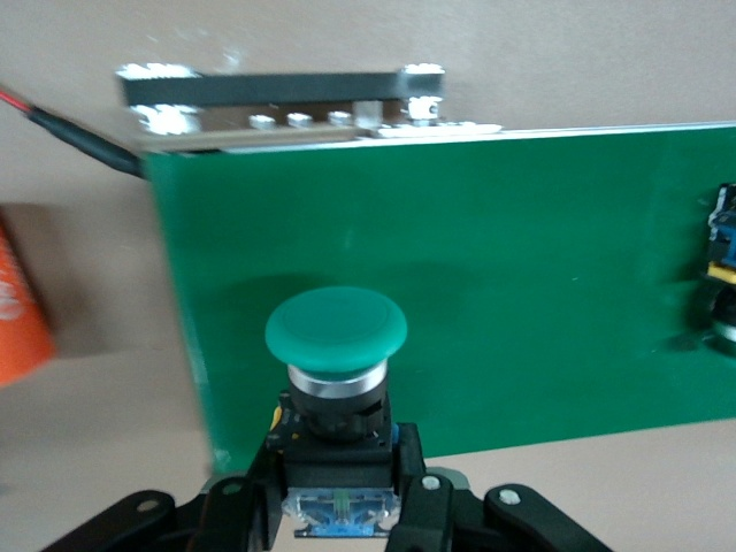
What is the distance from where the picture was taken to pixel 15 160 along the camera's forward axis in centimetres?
21.2

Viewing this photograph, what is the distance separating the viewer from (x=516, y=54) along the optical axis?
224 mm

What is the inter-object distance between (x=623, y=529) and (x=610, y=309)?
27.2 centimetres

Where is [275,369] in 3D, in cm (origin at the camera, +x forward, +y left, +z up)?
(19.4, 4.2, -3.9)

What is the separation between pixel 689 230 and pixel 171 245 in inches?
8.47

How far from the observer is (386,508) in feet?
0.43

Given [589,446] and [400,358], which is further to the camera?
[589,446]

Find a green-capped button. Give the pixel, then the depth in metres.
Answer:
[336,334], 0.125 metres

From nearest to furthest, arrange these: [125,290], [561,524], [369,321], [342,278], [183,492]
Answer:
[561,524]
[369,321]
[342,278]
[125,290]
[183,492]

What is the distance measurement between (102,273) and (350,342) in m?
0.18

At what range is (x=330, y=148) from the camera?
0.535 feet

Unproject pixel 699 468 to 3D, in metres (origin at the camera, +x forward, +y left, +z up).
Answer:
(0.350, -0.260, -0.149)

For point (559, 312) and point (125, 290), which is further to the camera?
point (125, 290)

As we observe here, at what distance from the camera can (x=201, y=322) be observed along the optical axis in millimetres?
184

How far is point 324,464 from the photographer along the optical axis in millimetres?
127

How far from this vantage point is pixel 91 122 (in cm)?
21.1

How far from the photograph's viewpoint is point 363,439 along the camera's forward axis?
0.427ft

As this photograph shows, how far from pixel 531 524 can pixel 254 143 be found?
0.14 metres
